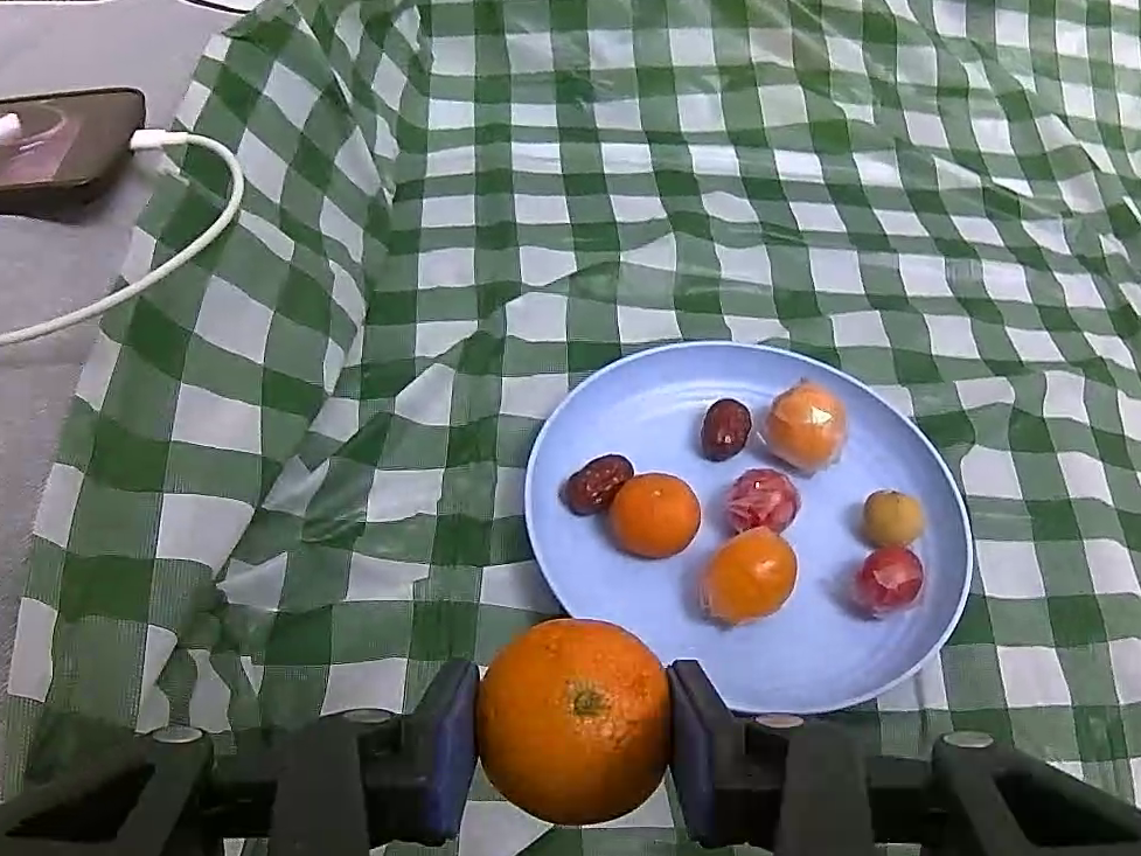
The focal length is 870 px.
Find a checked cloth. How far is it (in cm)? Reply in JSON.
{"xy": [988, 55], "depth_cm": 60.6}
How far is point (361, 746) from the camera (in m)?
0.098
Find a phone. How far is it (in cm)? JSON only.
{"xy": [41, 155], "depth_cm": 27.1}
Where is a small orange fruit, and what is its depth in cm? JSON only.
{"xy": [574, 698], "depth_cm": 12.9}
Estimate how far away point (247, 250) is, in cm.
34.7
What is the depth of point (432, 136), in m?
0.576
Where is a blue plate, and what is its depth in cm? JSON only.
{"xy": [813, 656], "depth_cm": 34.2}
